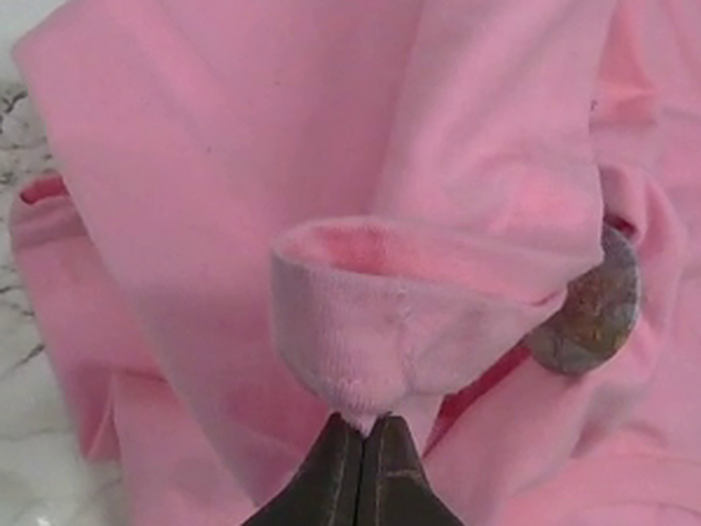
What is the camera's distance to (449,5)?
0.222 meters

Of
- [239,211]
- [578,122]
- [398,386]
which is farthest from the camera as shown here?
[239,211]

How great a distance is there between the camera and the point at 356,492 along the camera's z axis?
0.108m

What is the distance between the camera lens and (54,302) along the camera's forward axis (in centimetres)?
26.7

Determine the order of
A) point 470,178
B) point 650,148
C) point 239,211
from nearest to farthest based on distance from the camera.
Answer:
point 470,178, point 239,211, point 650,148

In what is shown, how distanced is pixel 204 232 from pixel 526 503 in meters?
0.160

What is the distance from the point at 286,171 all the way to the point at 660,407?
180 mm

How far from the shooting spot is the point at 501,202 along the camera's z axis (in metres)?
0.200

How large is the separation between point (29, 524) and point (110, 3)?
148 millimetres

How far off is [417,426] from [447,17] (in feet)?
0.375

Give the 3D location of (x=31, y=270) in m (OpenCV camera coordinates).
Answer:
(-0.090, 0.002, 0.266)

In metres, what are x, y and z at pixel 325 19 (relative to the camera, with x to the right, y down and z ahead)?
(-0.007, -0.073, 0.283)

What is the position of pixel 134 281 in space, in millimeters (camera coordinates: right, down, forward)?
(-54, 5, 234)

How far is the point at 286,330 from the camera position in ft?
0.462

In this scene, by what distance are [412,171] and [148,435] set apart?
0.417ft

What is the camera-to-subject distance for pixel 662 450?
0.345m

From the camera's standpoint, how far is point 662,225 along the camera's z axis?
249 millimetres

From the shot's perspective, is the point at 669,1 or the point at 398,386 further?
the point at 669,1

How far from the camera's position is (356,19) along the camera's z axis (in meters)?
0.283

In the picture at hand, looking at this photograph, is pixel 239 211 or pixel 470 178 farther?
pixel 239 211

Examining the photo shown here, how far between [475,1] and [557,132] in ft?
0.121

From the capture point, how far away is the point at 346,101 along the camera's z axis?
0.271 meters

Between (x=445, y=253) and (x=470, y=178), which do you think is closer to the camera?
(x=445, y=253)
